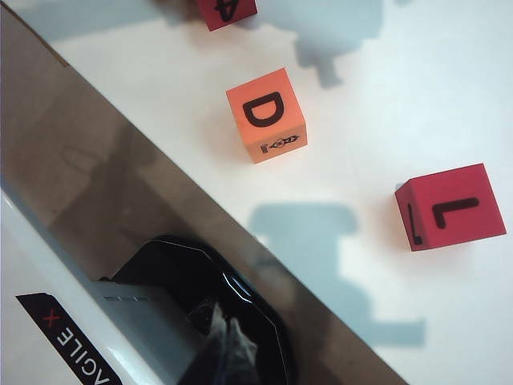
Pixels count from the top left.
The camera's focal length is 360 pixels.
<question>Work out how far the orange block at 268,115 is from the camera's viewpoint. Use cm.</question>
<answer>28.3 centimeters</answer>
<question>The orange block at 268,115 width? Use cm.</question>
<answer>5.0 centimeters</answer>
